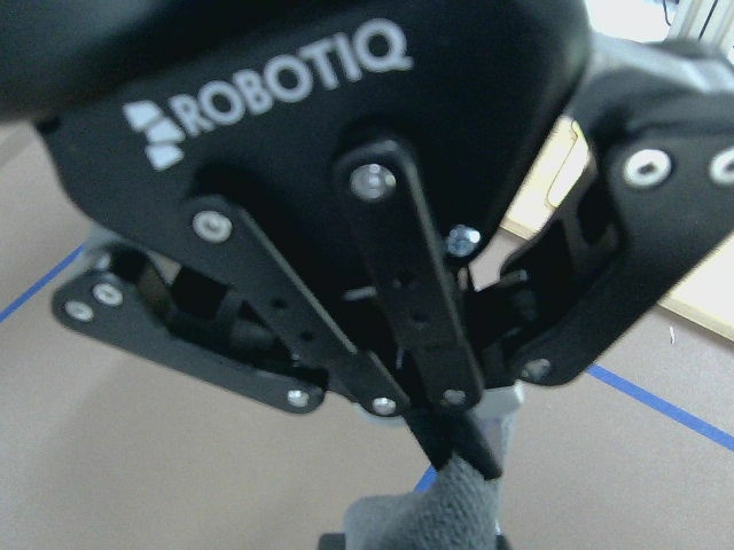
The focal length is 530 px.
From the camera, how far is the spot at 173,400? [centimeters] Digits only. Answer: 42.1
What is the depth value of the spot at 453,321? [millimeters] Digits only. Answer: 99
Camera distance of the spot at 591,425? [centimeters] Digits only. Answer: 37.7
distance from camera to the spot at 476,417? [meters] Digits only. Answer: 0.142
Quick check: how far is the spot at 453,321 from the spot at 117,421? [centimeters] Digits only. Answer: 39.6
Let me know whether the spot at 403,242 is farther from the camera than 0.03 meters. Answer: yes
